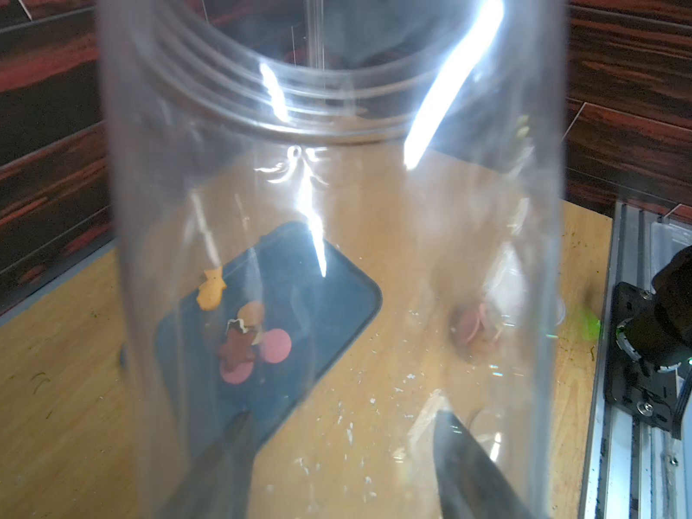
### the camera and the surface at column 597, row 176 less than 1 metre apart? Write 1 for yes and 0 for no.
1

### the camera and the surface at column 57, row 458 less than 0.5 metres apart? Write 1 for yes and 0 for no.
1

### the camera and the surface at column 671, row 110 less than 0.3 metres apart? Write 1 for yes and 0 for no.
0

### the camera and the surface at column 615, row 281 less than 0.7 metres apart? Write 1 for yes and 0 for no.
1

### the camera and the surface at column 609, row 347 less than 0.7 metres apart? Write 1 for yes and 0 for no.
1

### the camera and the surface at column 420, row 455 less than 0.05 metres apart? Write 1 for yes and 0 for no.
0

